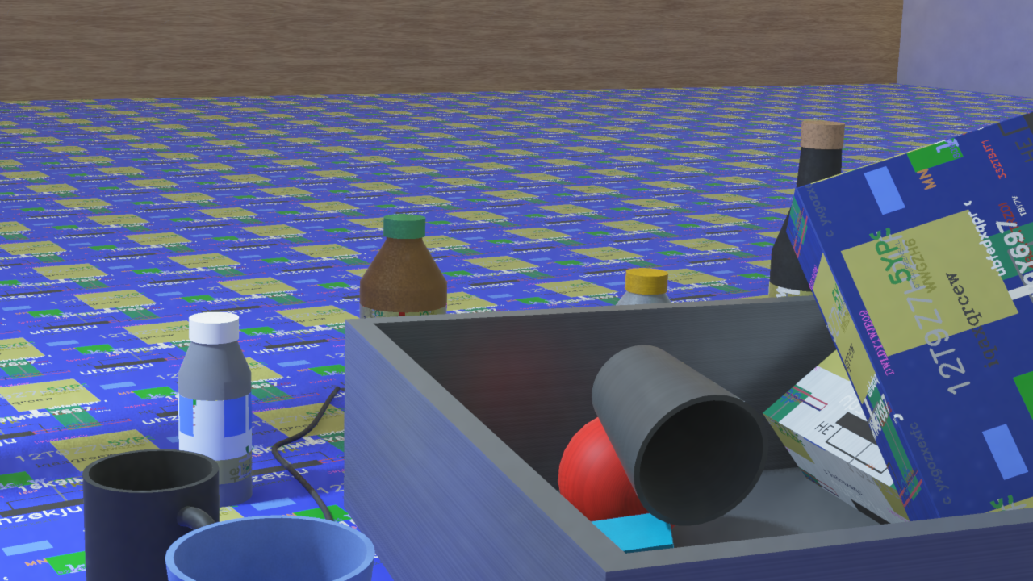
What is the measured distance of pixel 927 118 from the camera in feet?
12.273

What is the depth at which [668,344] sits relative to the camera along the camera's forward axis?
958 mm

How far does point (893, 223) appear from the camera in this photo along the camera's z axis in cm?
76.5

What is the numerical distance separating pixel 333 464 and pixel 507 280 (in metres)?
0.637

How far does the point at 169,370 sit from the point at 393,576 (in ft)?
1.529

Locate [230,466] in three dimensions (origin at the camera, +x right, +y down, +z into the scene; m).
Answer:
(-0.176, 0.108, 0.910)

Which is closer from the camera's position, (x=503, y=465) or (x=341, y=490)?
(x=503, y=465)

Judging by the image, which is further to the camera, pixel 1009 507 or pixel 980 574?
pixel 1009 507

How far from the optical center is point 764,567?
0.551 metres

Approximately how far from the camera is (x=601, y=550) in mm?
547

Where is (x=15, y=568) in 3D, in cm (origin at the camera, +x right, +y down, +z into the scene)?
(-27.5, 15.3, 81.2)

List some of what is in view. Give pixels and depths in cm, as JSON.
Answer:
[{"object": "bottle", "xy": [218, 403], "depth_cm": 89.8}]

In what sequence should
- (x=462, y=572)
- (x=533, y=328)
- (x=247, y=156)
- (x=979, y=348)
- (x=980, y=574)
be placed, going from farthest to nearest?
(x=247, y=156) > (x=533, y=328) > (x=979, y=348) > (x=462, y=572) > (x=980, y=574)

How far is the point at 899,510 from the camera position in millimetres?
852

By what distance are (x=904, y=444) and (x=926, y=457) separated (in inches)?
0.51

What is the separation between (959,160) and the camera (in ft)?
2.541

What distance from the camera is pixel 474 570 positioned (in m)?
0.673

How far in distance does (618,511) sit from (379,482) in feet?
0.443
